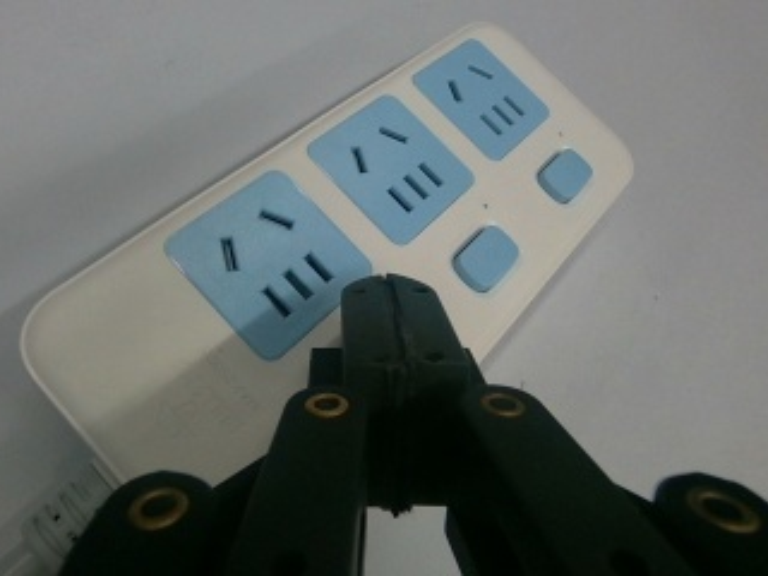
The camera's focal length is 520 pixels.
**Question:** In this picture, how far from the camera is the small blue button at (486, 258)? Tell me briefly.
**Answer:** About 12.8 centimeters from the camera.

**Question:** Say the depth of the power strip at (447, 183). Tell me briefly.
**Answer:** 13.5 centimeters from the camera.

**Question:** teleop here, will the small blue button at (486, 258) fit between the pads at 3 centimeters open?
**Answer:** Yep

